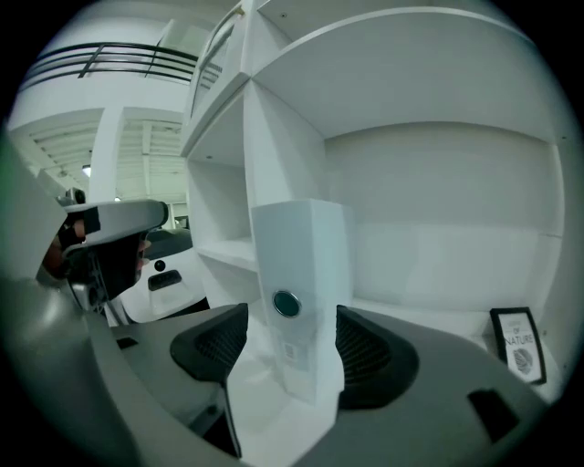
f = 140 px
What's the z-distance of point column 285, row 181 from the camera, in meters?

0.185 meters

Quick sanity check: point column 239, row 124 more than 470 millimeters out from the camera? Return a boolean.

false

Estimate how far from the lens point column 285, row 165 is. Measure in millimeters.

183 millimeters

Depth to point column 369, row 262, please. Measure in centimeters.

32.0 centimeters

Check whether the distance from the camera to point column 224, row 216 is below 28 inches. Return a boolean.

true

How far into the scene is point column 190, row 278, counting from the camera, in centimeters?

61.9 centimeters

